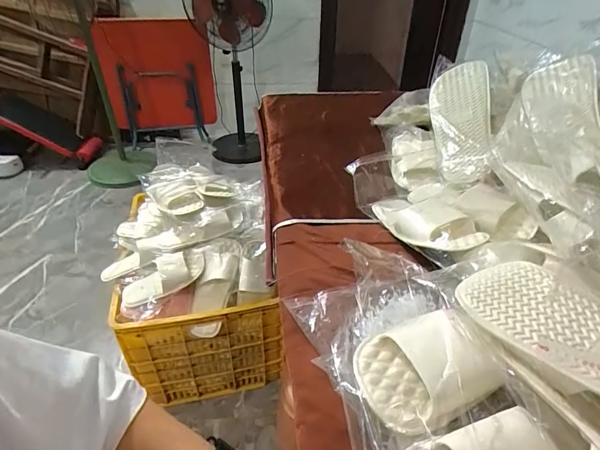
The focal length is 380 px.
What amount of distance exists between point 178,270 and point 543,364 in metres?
0.903

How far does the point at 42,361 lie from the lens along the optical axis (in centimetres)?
29.2

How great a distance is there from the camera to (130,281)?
1.088 m

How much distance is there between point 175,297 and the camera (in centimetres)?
107.3

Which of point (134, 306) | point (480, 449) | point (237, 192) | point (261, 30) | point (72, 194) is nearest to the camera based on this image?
point (480, 449)

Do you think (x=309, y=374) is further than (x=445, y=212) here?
No

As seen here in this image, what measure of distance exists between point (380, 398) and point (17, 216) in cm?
252.9

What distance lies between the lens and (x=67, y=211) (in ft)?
7.161

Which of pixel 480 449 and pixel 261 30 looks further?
pixel 261 30

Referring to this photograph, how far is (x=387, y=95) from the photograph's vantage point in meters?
1.202

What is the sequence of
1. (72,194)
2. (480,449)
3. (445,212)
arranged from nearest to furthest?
(480,449)
(445,212)
(72,194)

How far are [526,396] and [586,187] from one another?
207 mm

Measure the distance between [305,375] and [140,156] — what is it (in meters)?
2.471

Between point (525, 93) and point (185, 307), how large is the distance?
0.932 m

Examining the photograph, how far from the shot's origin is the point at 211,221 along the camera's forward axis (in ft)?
3.576

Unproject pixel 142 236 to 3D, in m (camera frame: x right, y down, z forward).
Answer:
(-0.503, 0.036, 1.221)

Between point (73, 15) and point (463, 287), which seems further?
point (73, 15)

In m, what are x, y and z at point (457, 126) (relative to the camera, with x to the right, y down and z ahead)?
(0.301, -0.188, 0.733)

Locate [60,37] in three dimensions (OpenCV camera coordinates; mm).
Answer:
(-1461, -1143, 2336)

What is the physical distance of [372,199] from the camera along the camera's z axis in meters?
0.737

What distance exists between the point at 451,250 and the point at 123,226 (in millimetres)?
1086

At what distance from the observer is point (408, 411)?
364 millimetres

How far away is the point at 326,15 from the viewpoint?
2016mm
